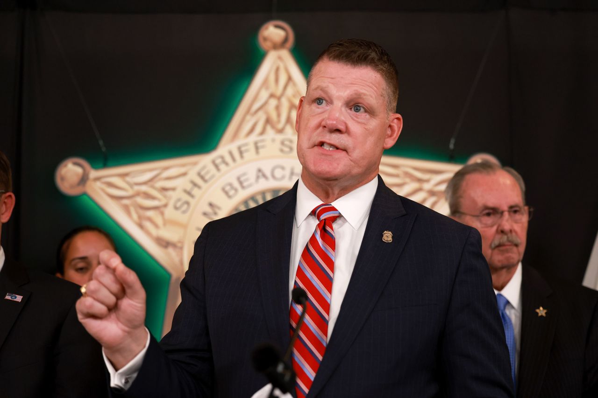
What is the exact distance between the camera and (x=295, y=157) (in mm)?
3719

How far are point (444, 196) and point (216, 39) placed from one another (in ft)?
4.84

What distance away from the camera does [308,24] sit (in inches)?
147

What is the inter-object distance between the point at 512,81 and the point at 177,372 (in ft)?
8.75

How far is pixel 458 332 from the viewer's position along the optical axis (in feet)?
5.68

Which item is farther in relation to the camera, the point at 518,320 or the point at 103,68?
the point at 103,68

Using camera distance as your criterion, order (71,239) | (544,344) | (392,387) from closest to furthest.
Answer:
(392,387)
(544,344)
(71,239)

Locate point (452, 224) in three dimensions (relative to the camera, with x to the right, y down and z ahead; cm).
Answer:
(42, 7, 190)

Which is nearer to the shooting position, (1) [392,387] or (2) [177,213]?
(1) [392,387]

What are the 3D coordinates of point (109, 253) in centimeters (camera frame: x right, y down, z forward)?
(-39, 11, 144)

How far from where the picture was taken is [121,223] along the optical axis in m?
3.70

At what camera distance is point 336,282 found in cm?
182

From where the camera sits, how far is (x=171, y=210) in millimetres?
3691

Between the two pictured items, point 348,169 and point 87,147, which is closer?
point 348,169

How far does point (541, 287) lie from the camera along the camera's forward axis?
2.94 meters

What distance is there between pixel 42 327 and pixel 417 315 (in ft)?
4.29

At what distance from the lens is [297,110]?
209 centimetres

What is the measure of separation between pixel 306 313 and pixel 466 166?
179 cm

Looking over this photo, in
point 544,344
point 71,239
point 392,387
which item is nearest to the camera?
point 392,387

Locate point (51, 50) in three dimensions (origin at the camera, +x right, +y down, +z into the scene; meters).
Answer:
(-1.32, -0.79, 3.71)

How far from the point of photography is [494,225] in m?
3.14

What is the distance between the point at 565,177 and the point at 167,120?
6.97 ft

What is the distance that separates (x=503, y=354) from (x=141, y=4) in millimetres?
2790
